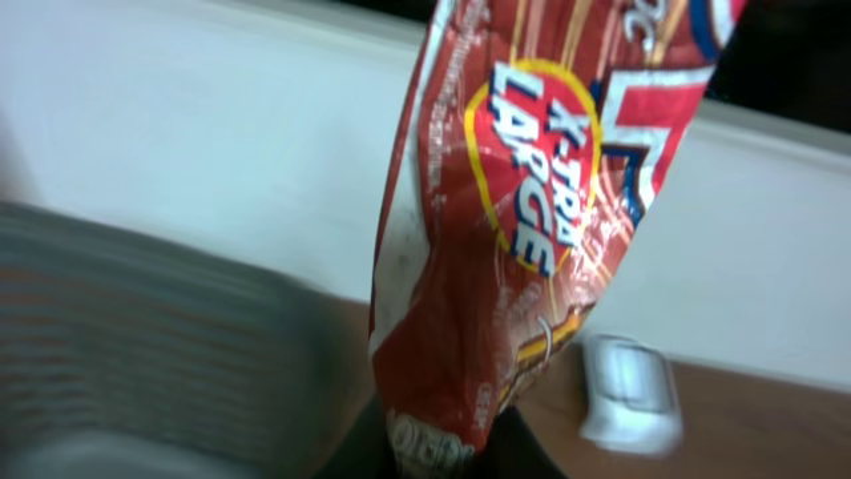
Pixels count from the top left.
Is the right half of the image free of the scanner at x=626, y=394? no
Relative to the scanner at x=626, y=394, is steering to the right a move away from or toward it? toward
